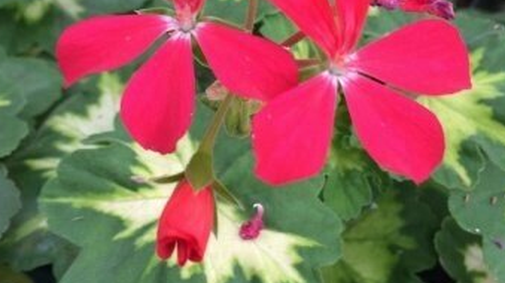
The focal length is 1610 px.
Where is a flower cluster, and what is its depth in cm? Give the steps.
Position in the image: (271, 63)
Edge pixels: (60, 63), (462, 45)
Size in the image = √((462 - 60)² + (63 - 45)²) = 402 px
Real size ≈ 8.9 cm
Distance from the camera = focal length · real size / size in the image = 1610 · 8.9 / 402 = 35.6 cm
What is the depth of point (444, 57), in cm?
35.3
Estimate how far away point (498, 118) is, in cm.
42.2
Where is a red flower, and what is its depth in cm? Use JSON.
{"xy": [355, 69], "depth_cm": 35.8}
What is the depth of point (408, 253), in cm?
48.2
